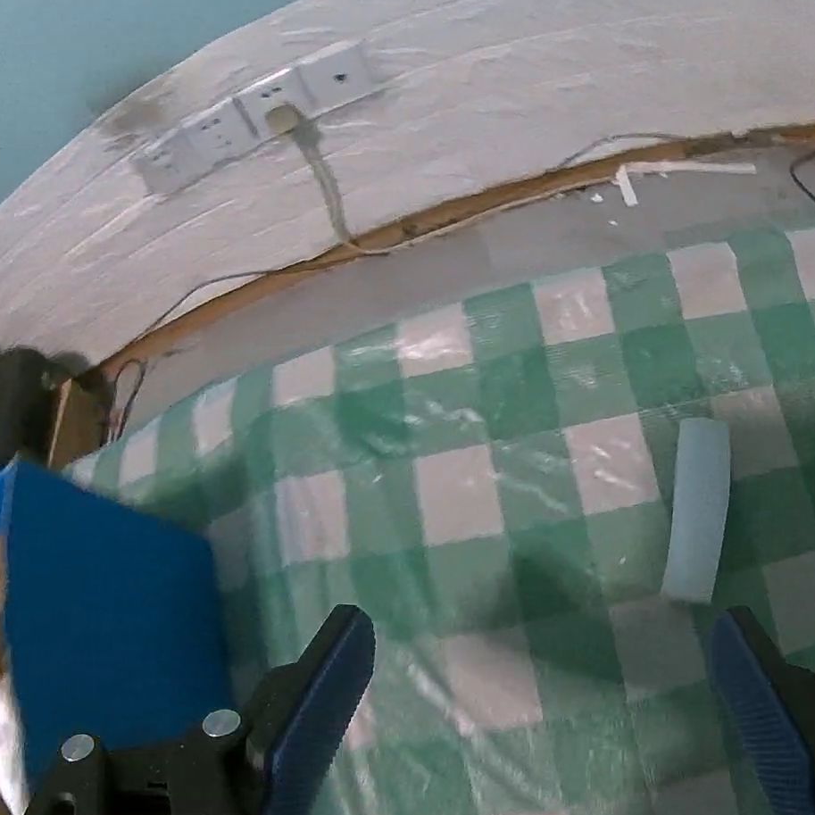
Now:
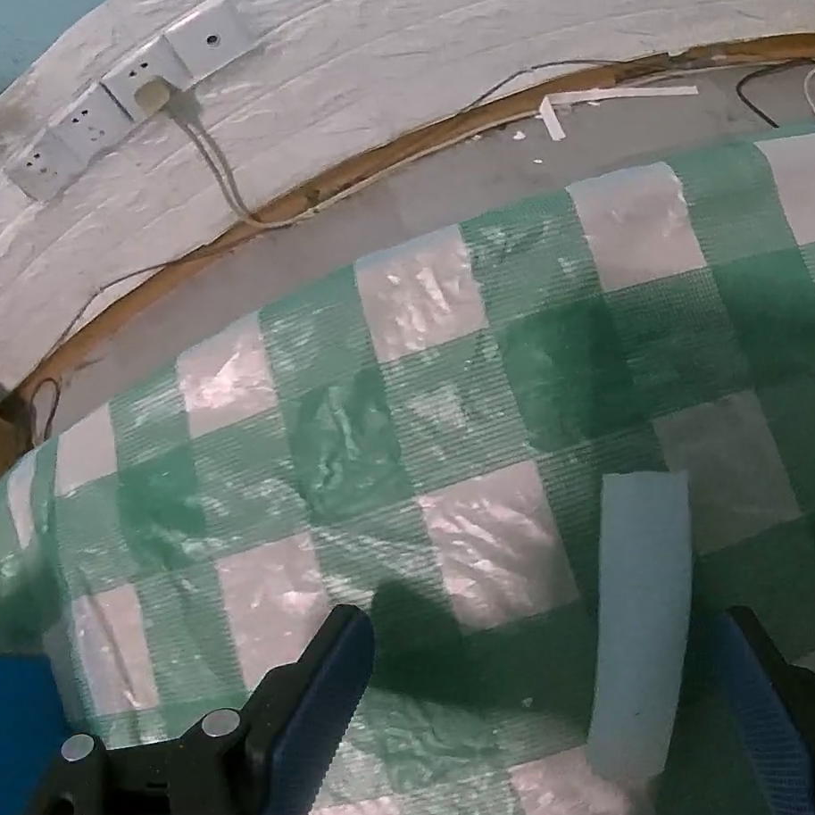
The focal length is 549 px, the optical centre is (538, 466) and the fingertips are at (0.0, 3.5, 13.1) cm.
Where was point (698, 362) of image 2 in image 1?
[739, 366]
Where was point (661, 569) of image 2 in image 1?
[712, 477]
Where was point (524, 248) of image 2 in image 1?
[639, 287]
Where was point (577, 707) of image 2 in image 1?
[655, 567]
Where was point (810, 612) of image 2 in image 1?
[802, 525]
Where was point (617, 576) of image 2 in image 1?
[685, 480]
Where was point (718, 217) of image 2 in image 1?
[758, 279]
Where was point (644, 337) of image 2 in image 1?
[707, 348]
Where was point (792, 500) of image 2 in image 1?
[793, 453]
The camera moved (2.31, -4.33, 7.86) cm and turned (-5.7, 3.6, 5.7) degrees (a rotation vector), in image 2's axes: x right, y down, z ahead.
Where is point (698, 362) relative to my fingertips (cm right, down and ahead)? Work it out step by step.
Match in image 1: (739, 366)
Lens distortion: too large to triangulate
Depth by eye ~ 13.2 cm
Right of the camera ~ 4.0 cm
Down from the camera ~ -2.6 cm
From the fingertips = (right, down, depth) - fingertips = (4.0, -2.6, 13.2) - (0.0, 3.5, 13.1) = (4.0, -6.1, 0.1) cm
Between the fingers? no
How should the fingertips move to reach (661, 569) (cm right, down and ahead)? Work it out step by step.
Match in image 1: (712, 477)
Lens distortion: small
Corrected for the turn = (712, 477) rotated by (5.7, -3.6, -5.7) degrees = (673, 407)
Disparity in y = 407 - 569 = -162 px
Pixels from centre = 407 - 466 = -59 px
Depth = (focal length * move down - pixels from centre * move ahead) / disparity = (549 * (-4.33) - (-59) * 7.86) / (-162) = (-2377.17 - (-463.74)) / (-162) = -1913.43 / (-162) = 11.8 cm
Right of the camera = (x - centre x) * depth / focal length = (661 - 538) * 11.8 / 549 = 2.6 cm
Down from the camera = (y - centre y) * depth / focal length = (569 - 466) * 11.8 / 549 = 2.2 cm
From the fingertips = (right, down, depth) - fingertips = (2.6, 2.2, 11.8) - (0.0, 3.5, 13.1) = (2.6, -1.3, -1.3) cm
Between the fingers? maybe
